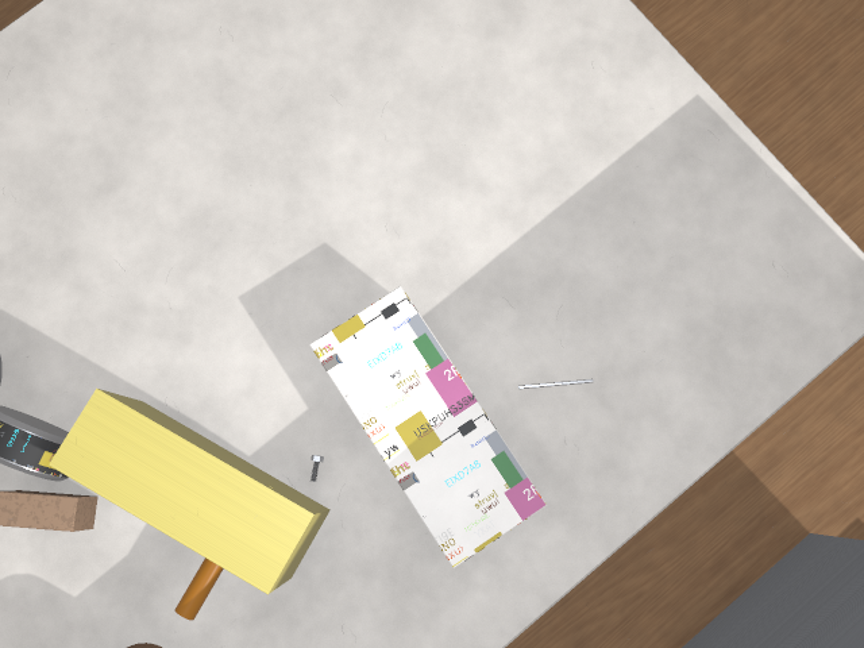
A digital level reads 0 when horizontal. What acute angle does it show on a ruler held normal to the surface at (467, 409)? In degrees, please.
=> 90°
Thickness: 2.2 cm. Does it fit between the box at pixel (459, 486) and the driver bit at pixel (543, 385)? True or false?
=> true
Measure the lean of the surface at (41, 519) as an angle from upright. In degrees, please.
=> 90°
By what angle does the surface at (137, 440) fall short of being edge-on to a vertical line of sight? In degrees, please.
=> 90°
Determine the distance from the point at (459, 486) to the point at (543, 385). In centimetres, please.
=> 13.6 cm
